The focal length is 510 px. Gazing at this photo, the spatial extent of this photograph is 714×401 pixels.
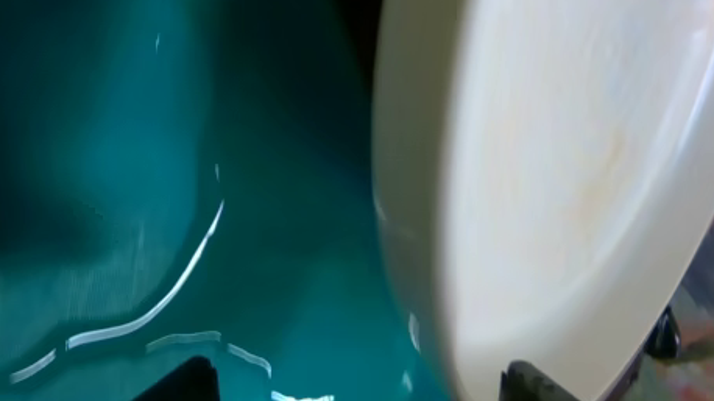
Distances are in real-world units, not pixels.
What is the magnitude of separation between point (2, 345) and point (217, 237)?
0.048 m

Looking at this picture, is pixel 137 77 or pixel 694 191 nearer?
pixel 137 77

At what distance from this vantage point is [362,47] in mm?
128

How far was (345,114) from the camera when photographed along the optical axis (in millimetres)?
133

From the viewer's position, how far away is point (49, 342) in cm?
10.8

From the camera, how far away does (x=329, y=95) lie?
0.128 metres

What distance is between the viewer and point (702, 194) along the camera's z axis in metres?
0.243

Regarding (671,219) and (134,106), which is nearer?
(134,106)

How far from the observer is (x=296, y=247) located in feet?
0.465

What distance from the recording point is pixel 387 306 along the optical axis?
17.9 centimetres

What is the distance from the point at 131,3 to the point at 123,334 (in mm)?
74

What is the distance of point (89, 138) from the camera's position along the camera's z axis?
9.7cm

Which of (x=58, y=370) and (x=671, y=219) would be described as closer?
(x=58, y=370)

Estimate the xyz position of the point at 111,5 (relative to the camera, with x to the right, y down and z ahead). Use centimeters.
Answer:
(-4.4, -3.5, 9.1)

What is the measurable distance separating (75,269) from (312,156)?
0.197 ft

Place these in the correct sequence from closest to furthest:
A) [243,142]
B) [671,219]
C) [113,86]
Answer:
[113,86]
[243,142]
[671,219]

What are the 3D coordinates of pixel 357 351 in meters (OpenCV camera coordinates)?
(0.000, 0.054, 0.179)

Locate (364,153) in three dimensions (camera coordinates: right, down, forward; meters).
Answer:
(0.002, -0.013, 0.143)

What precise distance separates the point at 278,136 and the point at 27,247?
57 mm

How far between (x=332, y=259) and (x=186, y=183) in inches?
2.14

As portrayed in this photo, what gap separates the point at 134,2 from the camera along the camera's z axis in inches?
3.65

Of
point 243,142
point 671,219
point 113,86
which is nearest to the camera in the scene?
point 113,86

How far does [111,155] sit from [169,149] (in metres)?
0.012
